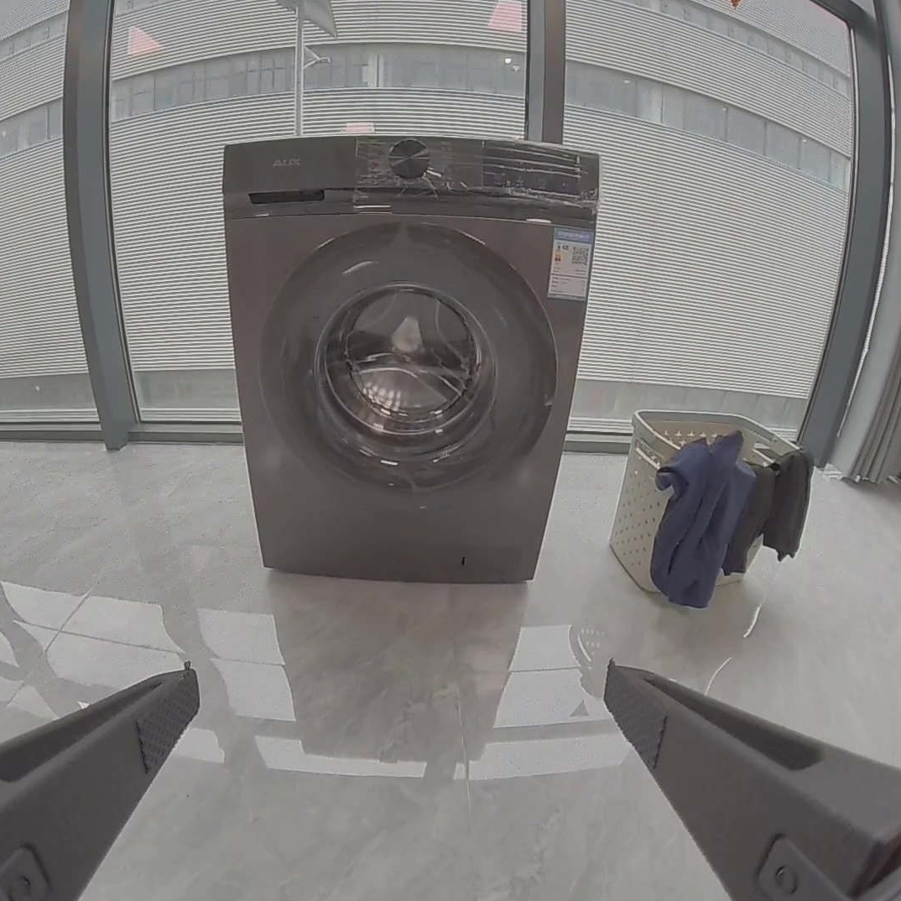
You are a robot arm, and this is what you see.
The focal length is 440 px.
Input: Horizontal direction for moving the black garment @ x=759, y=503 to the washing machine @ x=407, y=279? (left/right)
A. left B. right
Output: A
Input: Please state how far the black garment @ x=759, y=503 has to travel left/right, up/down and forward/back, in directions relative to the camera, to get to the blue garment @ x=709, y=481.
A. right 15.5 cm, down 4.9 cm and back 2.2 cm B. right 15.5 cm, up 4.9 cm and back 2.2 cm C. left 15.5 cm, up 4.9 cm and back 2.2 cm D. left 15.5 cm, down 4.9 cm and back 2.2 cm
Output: C
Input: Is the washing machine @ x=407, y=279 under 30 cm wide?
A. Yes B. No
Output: B
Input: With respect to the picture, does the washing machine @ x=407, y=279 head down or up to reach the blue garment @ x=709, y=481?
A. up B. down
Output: B
